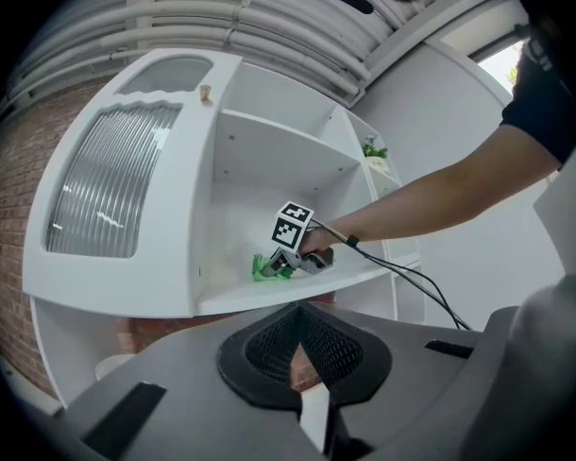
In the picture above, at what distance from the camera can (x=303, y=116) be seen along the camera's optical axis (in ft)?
1.637

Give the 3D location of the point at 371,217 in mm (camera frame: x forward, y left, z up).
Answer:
(223, -143, 22)

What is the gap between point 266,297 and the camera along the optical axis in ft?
0.558

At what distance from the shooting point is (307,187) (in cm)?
49.8

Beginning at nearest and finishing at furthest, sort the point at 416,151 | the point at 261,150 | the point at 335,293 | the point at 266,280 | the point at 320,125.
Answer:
the point at 261,150 → the point at 266,280 → the point at 335,293 → the point at 320,125 → the point at 416,151

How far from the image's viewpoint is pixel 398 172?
72.9 centimetres

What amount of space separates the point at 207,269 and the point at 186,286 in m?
0.212

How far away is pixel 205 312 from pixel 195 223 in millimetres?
107

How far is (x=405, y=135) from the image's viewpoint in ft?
2.139

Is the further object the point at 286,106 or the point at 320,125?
the point at 320,125

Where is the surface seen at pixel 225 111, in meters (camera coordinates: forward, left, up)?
(0.210, 0.118, 0.219)

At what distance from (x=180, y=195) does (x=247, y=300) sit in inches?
5.72

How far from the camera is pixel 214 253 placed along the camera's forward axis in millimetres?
365

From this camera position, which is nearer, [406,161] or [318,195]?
[318,195]

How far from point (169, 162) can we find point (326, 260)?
13.16 inches

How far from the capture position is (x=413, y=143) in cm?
61.8

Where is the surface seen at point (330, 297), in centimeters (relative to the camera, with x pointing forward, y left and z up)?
(55.2, -17.9, -28.1)

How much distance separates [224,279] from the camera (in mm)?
353

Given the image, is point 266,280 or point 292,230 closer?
point 292,230

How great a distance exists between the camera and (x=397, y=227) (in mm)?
195

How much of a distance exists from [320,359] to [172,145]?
0.270 metres

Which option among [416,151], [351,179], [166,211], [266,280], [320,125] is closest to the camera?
[166,211]

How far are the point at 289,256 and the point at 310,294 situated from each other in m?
0.115
